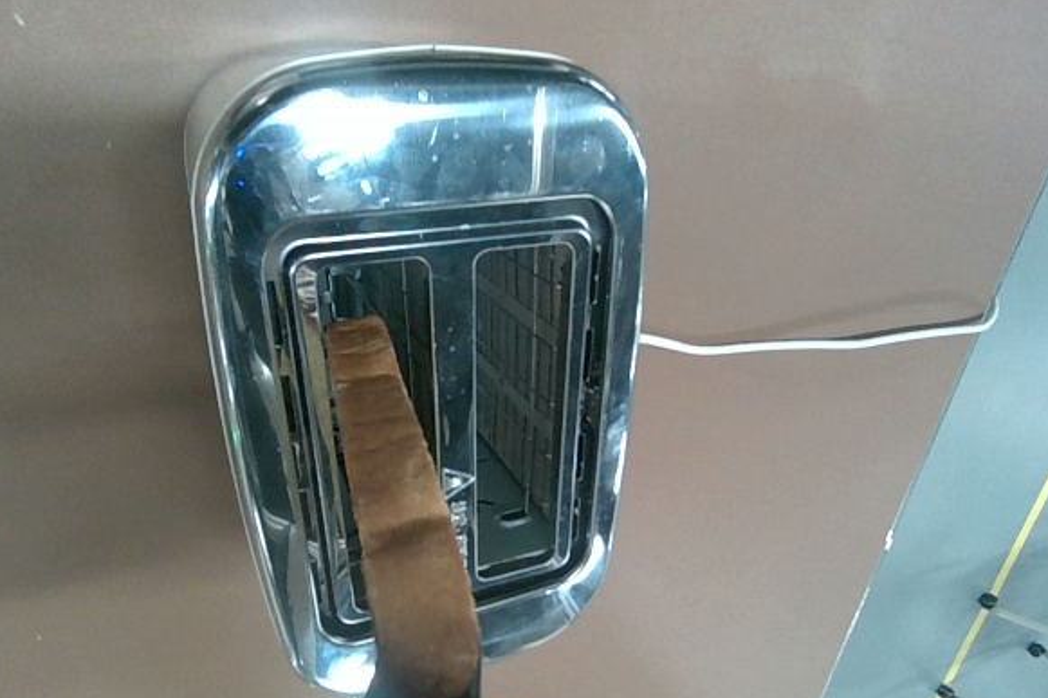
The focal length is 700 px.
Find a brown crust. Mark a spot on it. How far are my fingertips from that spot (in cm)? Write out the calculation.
Where the fingertips would meet: pixel (434, 682), depth ≈ 16.4 cm
Brown crust: pixel (395, 516), depth ≈ 15.1 cm
Ahead = object depth − fingertip depth = 15.1 − 16.4 = -1.3 cm
Right of the fingertips ≈ -0.7 cm
Down from the fingertips ≈ -4.1 cm
Total distance = √(ahead² + right² + down²) = √((-1.3)² + (-0.7)² + (-4.1)²) = 4.4 cm
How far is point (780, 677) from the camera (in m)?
0.78
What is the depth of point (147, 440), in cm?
39.9
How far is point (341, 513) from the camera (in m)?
0.26
